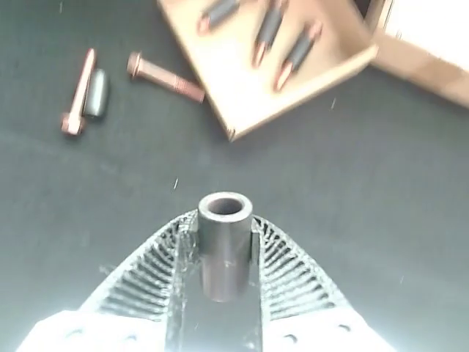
Operator: Could you tell me how long the loose sleeve is in the real world? [centimetres]
Robot: 4
Operator: Guess how far the bare bolt is from the lens. [centimetres]
Robot: 32
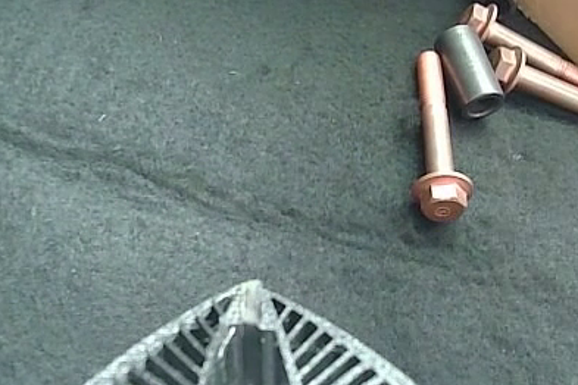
Operator: Could you tell me how long the open-ended black sleeve is in the real world? [centimetres]
Robot: 4
Operator: Guess how far the open-ended black sleeve is from the lens. [centimetres]
Robot: 25
